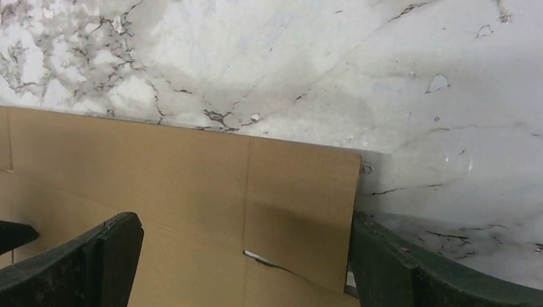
Taking depth into account, what's the distance between point column 227, row 24 and point column 473, row 77 (metres)?
They're about 0.113 metres apart.
Please tell me the depth of point column 473, row 77 as seen from the camera. Answer in metres.
Point column 473, row 77 sits about 0.130 metres away.
Length of the straight line joining point column 128, row 281 and point column 417, row 166 (metres)?
The distance is about 0.115 metres.
